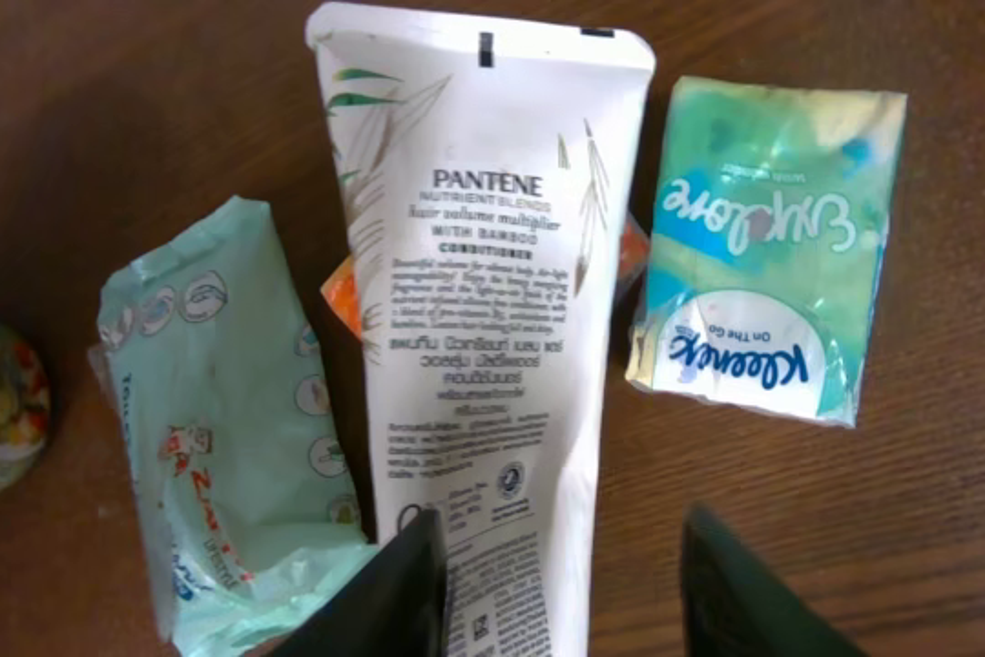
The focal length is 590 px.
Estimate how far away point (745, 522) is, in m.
0.155
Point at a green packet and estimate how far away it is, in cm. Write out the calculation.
Pixel: (247, 508)
Edges: (130, 455), (327, 401)
Size in the image = √((327 − 130)² + (455 − 401)²) = 204 px
Actual size ≈ 5.4 cm
Distance = focal length × actual size / size in the image = 590 × 5.4 / 204 = 15.6 cm
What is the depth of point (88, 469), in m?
0.213
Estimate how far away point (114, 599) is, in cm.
20.6
